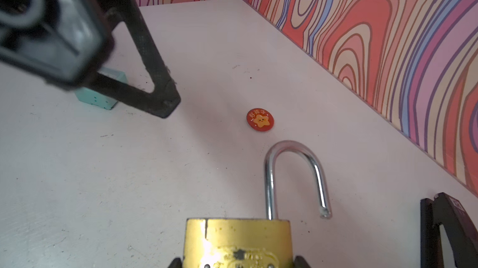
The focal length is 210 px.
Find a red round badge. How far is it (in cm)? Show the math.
Position in the image: (260, 120)
Edges: (247, 113), (272, 126)
Size in the image = sqrt((272 - 247)**2 + (126 - 113)**2) = 28 px
Physical size ~ 5.0 cm
Distance = focal length * physical size / size in the image = 210 * 5.0 / 28 = 37.5 cm
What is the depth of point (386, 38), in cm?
42.9
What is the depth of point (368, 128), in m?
0.415
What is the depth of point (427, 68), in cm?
39.1
